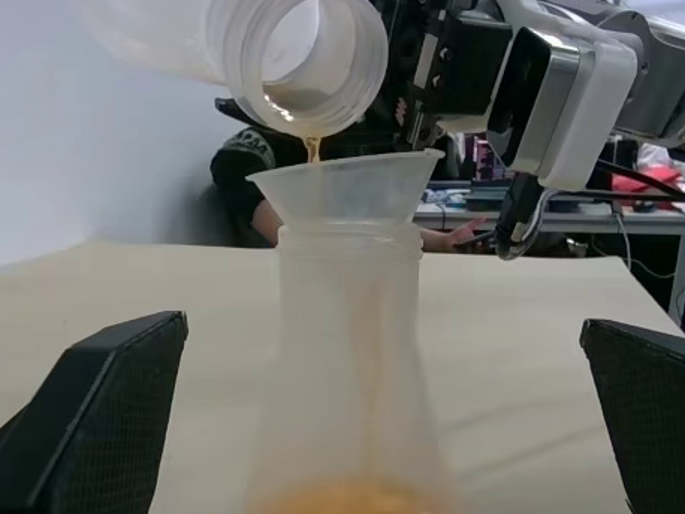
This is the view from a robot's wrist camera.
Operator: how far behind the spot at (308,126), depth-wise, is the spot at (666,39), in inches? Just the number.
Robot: 2.7
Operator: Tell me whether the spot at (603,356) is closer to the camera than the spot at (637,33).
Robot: Yep
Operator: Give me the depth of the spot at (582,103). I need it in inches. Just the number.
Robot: 7.8
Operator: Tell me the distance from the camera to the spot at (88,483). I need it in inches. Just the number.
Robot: 2.4
